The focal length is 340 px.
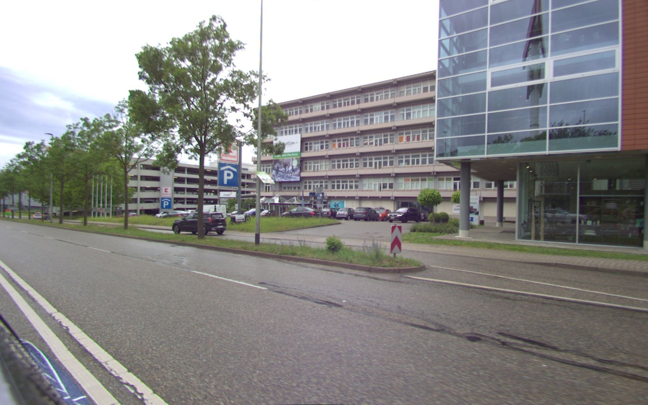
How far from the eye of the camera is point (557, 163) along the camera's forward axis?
717 inches

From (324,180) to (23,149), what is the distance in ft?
163

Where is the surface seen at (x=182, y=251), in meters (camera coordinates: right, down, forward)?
(-5.42, 1.95, 13.34)

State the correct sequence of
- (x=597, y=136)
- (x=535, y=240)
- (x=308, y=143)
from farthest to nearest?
1. (x=308, y=143)
2. (x=535, y=240)
3. (x=597, y=136)

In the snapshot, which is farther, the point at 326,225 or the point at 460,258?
the point at 326,225

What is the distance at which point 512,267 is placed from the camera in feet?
32.1

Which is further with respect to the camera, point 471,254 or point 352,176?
point 352,176

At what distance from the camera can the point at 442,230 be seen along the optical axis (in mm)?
21108

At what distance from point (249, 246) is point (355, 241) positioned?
697 centimetres

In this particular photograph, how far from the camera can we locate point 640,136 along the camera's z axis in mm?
13286

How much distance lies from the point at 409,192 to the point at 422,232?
41.3m

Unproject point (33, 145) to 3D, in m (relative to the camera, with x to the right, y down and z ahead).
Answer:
(-29.76, -5.63, 35.14)

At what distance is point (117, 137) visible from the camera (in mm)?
21033

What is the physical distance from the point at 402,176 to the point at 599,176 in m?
38.4

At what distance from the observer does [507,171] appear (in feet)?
73.6

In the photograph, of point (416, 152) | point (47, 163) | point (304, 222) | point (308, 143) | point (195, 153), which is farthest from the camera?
point (308, 143)

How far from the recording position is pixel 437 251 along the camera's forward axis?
44.5 feet

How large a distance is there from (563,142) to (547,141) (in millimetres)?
624

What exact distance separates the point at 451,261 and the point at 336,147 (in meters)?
61.9

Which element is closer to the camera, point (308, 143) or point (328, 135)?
point (328, 135)

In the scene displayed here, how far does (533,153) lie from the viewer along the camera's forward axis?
605 inches

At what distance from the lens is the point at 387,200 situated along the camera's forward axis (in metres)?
64.3

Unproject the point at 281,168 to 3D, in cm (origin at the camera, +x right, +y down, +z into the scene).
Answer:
(-862, -749, 7826)
